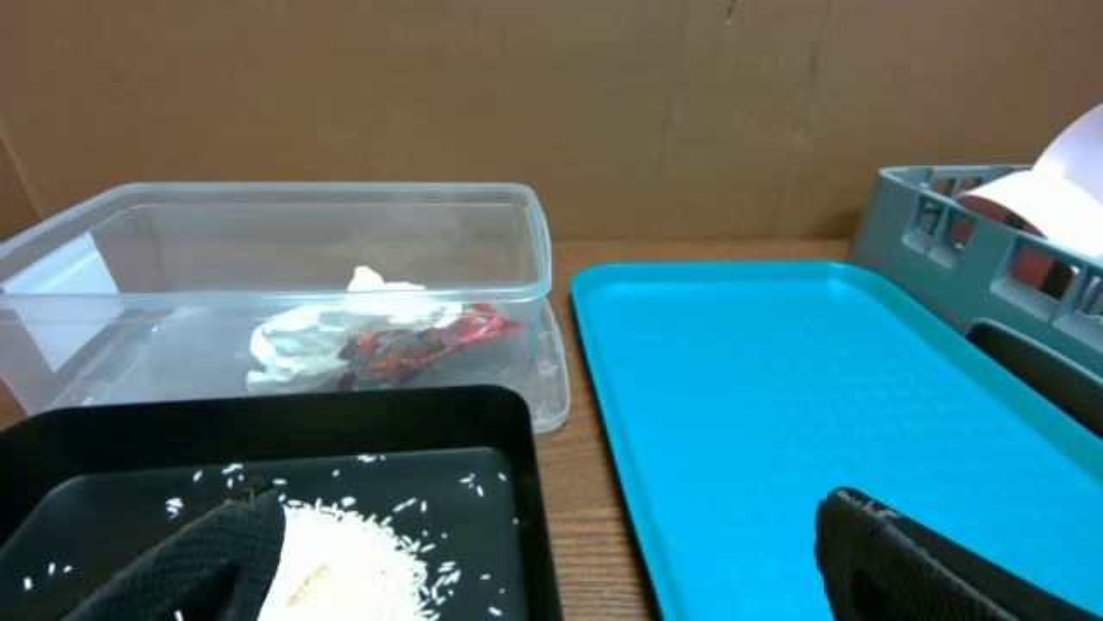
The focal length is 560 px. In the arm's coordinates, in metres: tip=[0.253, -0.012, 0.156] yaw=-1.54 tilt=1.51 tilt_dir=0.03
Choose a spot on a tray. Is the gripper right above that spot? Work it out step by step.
Tray: pixel (790, 387)
Going straight down, the gripper lands: below the picture
Gap right in the picture ≈ 0.178 m
Gap up in the picture ≈ 0.258 m
Picture right, in the arm's axes = (cos(yaw), sin(yaw)) = (cos(-1.54), sin(-1.54)) = (0.031, -1.000)
Picture up, in the arm's axes = (-sin(yaw), cos(yaw)) = (1.000, 0.031)
Move = gap right × picture right + gap up × picture up = 0.178 × (0.031, -1.000) + 0.258 × (1.000, 0.031) = (0.264, -0.170) m
New position = tip + move = (0.253, -0.012) + (0.264, -0.170) = (0.517, -0.182) m
Distance to move = √(0.264² + (-0.170)²) = 0.314 m
Lined up (within 0.02 m)? 0.314 ≥ 0.02, so no
